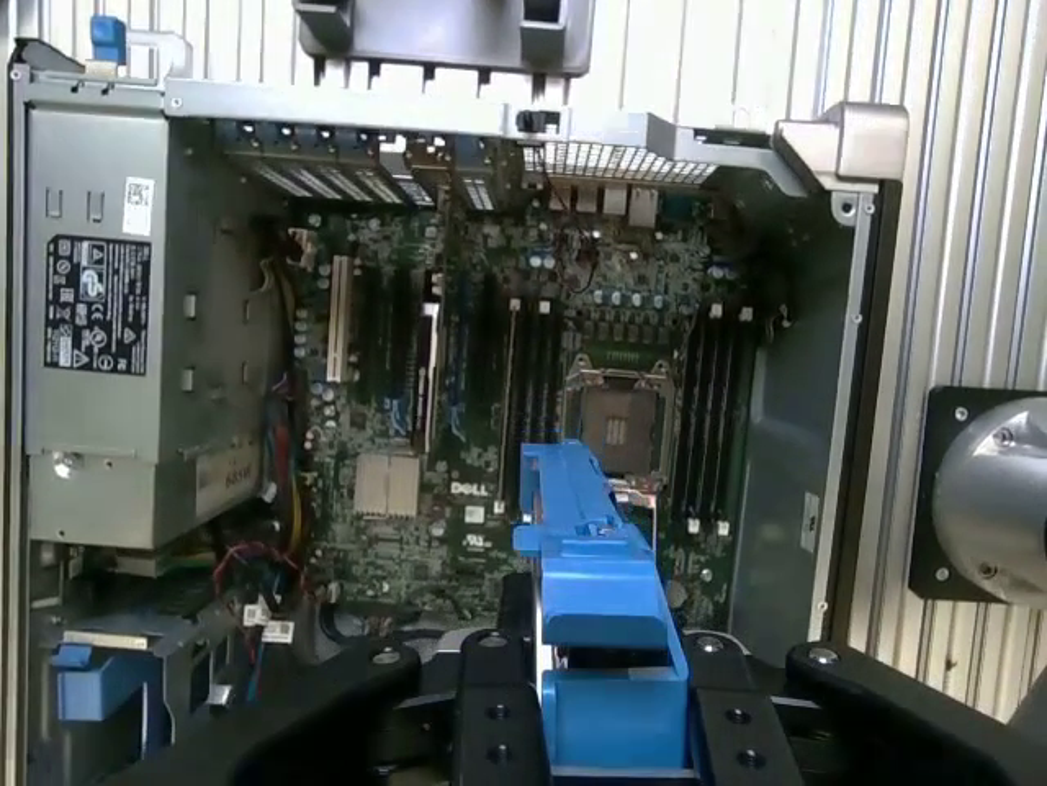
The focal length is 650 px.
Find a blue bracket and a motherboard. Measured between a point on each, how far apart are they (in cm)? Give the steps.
Blue bracket: at (615, 719), depth: about 9.8 cm
Motherboard: at (463, 336), depth: about 45.5 cm
Gap across the image: about 10.9 cm
Depth gap = 45.5 - 9.8 = 35.7 cm
Distance = sqrt(gap across the image^2 + depth gap^2) = sqrt(10.9^2 + 35.7^2) = 37.3 cm
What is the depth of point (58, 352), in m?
0.31
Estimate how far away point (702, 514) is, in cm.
46.4
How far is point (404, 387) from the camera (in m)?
0.46
